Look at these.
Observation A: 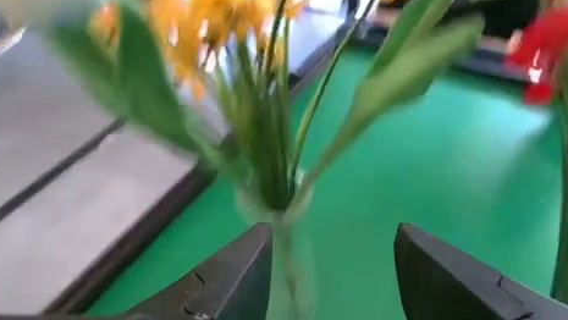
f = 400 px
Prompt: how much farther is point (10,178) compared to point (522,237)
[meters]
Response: 1.31 m.

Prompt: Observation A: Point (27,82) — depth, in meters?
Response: 2.24 m.

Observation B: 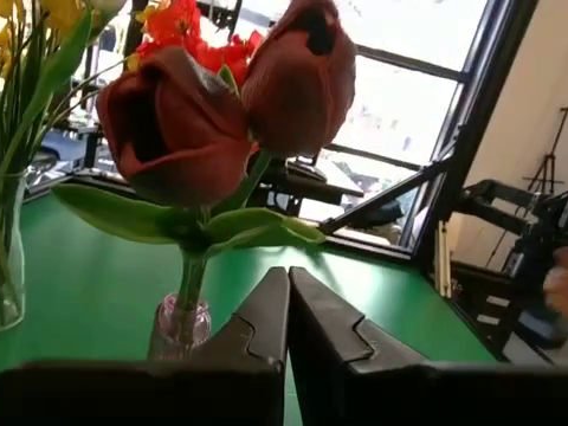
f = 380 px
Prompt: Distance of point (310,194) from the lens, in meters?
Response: 1.13 m.

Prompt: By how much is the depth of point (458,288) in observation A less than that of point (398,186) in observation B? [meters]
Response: 0.69 m.

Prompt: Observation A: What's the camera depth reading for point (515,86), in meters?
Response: 0.55 m.

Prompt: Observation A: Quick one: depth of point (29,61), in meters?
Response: 2.41 m.

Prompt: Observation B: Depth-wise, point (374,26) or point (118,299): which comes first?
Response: Point (118,299).

